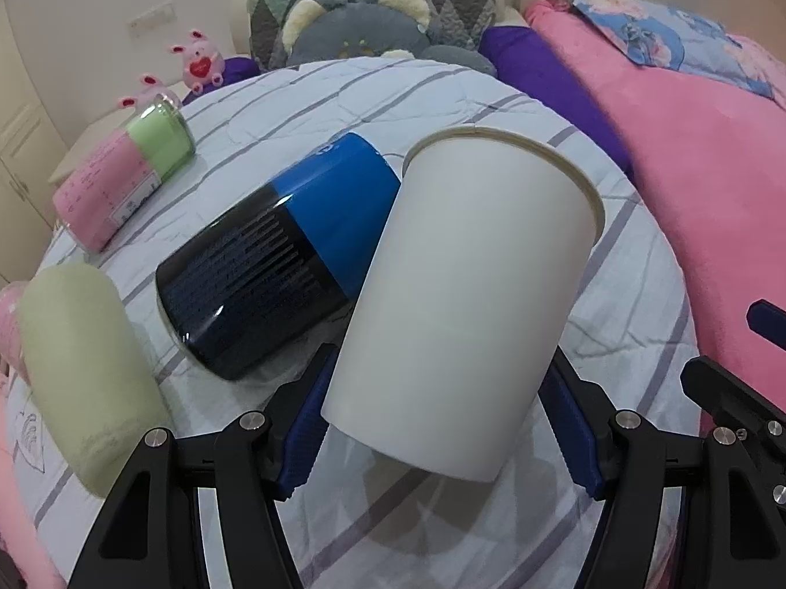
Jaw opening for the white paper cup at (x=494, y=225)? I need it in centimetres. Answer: About 5.6 cm across.
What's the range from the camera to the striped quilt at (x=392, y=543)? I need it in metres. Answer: About 0.101 m.
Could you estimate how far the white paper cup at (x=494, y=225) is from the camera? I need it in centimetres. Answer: 8.5 cm from the camera.
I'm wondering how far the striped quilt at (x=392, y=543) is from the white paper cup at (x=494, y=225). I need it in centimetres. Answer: Straight line: 12.1 cm.
